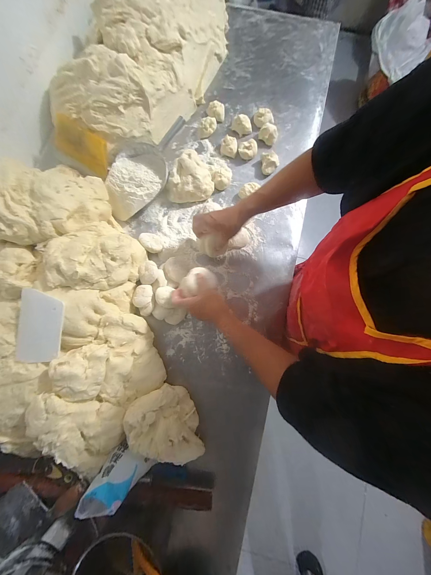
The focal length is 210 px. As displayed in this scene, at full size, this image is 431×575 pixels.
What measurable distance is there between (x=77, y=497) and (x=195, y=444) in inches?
8.78

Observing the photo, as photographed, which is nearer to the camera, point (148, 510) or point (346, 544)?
point (148, 510)

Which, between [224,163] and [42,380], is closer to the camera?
[42,380]

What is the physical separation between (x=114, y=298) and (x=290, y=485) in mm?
1512

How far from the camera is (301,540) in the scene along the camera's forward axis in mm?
1027

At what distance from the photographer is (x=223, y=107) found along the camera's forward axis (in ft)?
2.062

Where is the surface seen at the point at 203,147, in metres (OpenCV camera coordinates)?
(-0.035, -0.417, 0.629)

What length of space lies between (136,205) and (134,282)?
0.648ft

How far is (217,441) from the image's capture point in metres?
0.495

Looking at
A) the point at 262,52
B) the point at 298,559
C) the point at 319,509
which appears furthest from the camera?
the point at 319,509

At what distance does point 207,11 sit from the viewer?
62.2 cm

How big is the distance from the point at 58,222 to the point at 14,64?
41.5 cm

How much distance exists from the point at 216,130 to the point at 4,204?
567mm

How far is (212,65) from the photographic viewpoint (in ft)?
2.109

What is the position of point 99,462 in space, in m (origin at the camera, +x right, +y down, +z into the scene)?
(-0.234, 0.352, 0.426)

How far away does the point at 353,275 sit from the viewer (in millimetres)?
237

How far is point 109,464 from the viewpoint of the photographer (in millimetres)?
409

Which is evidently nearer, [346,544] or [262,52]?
[262,52]

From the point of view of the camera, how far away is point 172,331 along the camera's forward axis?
535mm

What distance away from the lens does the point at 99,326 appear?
1.521ft

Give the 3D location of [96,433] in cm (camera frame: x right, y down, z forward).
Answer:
(-22.9, 28.2, 40.9)

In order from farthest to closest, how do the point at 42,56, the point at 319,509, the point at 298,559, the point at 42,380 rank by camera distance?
the point at 319,509
the point at 298,559
the point at 42,56
the point at 42,380

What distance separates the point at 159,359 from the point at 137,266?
230 millimetres
